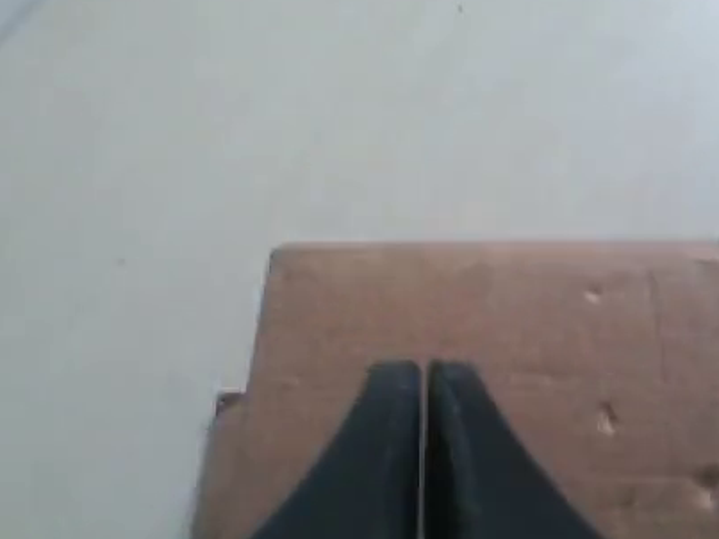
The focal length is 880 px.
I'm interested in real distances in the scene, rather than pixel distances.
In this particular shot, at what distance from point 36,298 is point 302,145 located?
0.440 ft

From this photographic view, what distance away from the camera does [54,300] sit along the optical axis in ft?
1.307

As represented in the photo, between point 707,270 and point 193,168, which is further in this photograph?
point 193,168

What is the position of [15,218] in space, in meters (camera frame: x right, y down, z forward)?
(-0.160, -0.025, 0.425)

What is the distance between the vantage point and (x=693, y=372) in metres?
0.213

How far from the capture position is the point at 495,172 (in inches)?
14.94

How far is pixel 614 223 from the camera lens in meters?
0.355

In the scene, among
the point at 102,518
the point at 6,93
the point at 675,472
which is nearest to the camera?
the point at 675,472

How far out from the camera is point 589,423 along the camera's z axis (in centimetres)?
21.5

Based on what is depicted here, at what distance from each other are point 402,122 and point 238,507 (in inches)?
8.77

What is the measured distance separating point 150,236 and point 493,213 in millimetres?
154

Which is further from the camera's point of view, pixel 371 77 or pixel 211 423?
pixel 371 77

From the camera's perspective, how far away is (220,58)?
0.449 m

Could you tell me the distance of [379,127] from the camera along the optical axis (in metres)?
0.405

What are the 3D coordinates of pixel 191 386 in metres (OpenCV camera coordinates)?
(-0.066, 0.046, 0.363)

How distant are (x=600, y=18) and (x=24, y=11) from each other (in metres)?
0.316

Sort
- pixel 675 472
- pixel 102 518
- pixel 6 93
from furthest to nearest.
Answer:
pixel 6 93 > pixel 102 518 > pixel 675 472

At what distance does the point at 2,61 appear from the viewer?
1.579 feet

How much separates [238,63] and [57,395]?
0.589 ft

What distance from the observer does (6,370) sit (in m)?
0.387

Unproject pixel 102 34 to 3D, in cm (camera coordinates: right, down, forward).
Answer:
(-13.8, -12.6, 47.5)

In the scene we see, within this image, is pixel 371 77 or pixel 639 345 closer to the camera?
pixel 639 345

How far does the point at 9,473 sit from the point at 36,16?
0.259m
